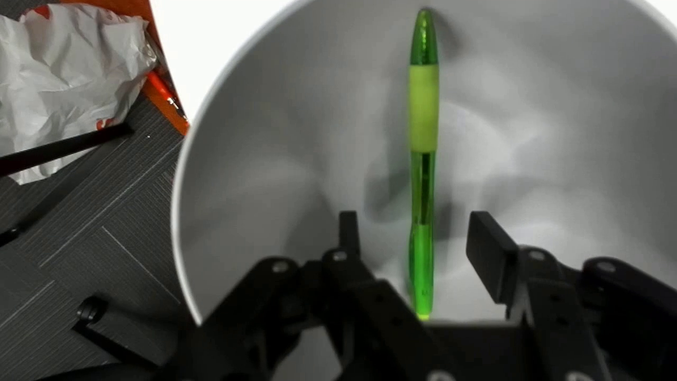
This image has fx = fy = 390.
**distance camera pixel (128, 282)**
107.1 centimeters from the camera.

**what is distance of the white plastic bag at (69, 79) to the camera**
Roughly 69.0 centimeters from the viewpoint.

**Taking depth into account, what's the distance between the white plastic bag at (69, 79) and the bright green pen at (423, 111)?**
It comes to 76.9 centimeters.

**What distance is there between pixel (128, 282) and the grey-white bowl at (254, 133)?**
Just about 112.7 centimeters.

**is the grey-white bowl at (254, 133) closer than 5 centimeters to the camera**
Nope

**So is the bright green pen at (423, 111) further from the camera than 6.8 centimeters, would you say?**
Yep

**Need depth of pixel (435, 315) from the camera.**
Close to 21.0 centimeters.

